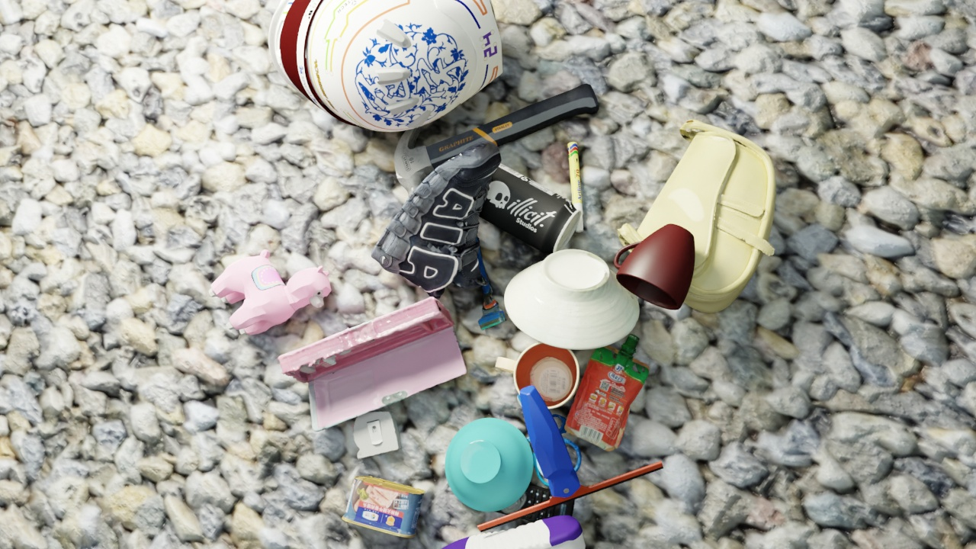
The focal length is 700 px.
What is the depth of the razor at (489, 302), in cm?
99.4
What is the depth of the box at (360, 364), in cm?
95.3
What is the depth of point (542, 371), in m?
0.871
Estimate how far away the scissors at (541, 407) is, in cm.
92.7
